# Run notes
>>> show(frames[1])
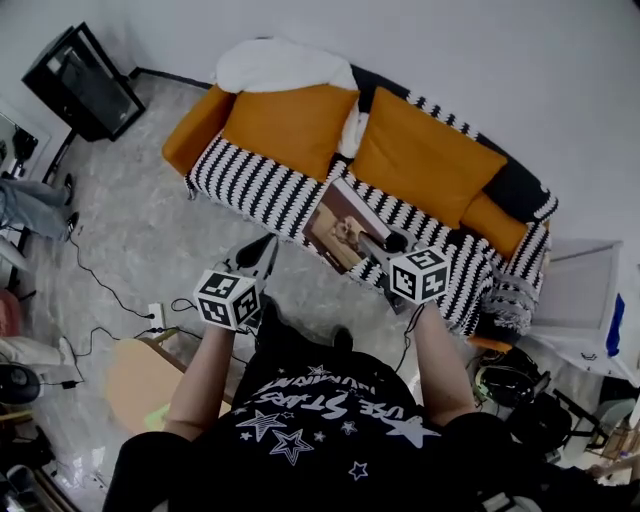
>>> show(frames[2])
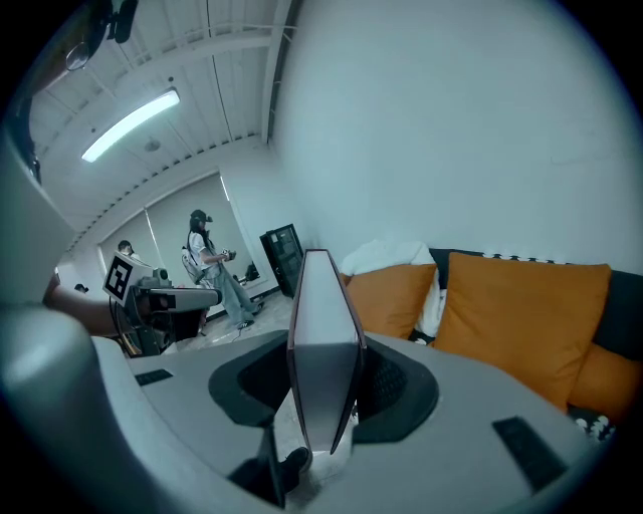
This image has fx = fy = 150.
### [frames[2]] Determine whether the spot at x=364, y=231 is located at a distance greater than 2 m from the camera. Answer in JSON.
{"result": false}

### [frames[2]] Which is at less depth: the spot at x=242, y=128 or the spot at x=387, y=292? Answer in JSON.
{"result": "spot at x=387, y=292"}

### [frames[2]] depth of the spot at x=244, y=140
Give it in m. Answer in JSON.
{"result_m": 2.20}

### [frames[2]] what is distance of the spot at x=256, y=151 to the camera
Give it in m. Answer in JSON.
{"result_m": 2.32}

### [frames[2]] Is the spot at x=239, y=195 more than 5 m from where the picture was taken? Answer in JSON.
{"result": false}

